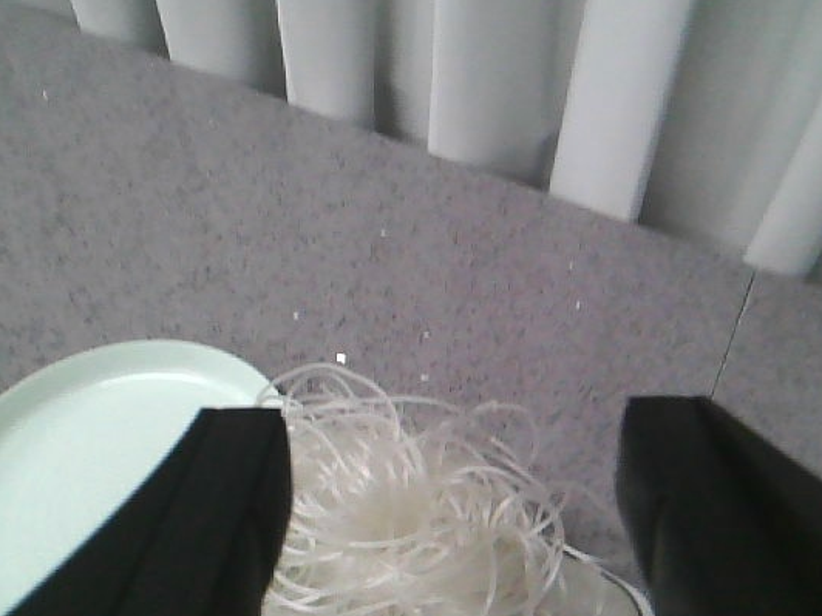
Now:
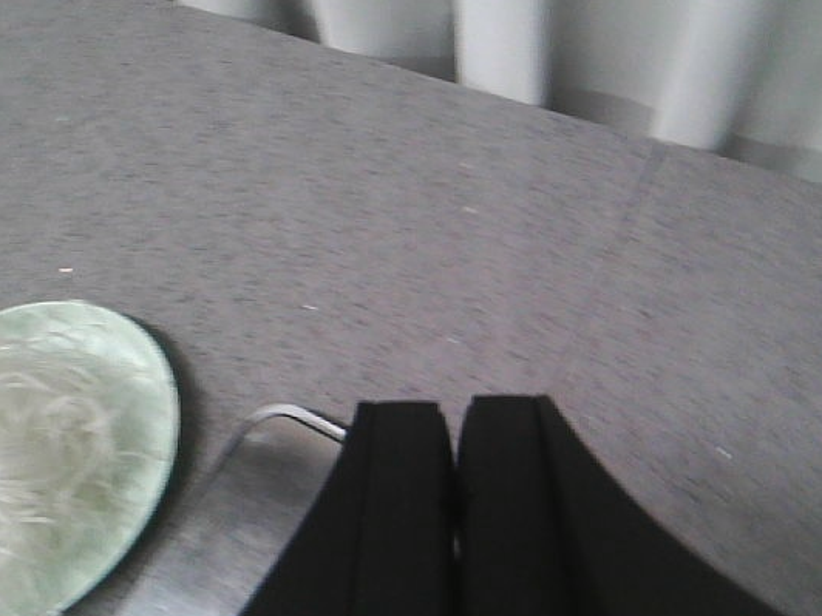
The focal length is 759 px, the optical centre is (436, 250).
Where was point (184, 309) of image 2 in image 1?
[295, 373]
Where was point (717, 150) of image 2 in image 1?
[805, 277]
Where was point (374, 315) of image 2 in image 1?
[487, 397]
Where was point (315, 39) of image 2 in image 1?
[419, 145]
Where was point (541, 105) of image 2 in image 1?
[636, 221]
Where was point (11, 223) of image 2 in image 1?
[119, 276]
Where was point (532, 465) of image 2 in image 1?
on the gripper
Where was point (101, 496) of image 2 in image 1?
hidden
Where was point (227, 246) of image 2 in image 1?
[338, 318]
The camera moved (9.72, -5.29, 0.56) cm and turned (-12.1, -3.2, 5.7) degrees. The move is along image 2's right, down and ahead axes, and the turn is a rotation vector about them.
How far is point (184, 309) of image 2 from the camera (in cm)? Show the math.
Same point in image 1: (295, 373)
Lens distortion: small
With the camera's turn undone = (295, 373) rotated by (12.1, 3.2, -5.7) degrees = (345, 222)
Disparity in x = 345 - 184 = 161 px
Pixels from centre = 345 - 436 = -91 px
Depth = (focal length · move right - pixels from centre · move ahead) / disparity = (759 · 9.72 - (-91) · 0.56) / 161 = (7377.48 - (-50.96)) / 161 = 7428.44 / 161 = 46.1 cm
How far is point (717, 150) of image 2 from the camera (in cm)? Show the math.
Same point in image 1: (805, 277)
Lens distortion: small
With the camera's turn undone = (805, 277) rotated by (12.1, 3.2, -5.7) degrees = (860, 73)
Disparity in x = 860 - 717 = 143 px
Pixels from centre = 860 - 436 = 424 px
Depth = (focal length · move right - pixels from centre · move ahead) / disparity = (759 · 9.72 - 424 · 0.56) / 143 = (7377.48 - 237.44) / 143 = 7140.04 / 143 = 49.9 cm
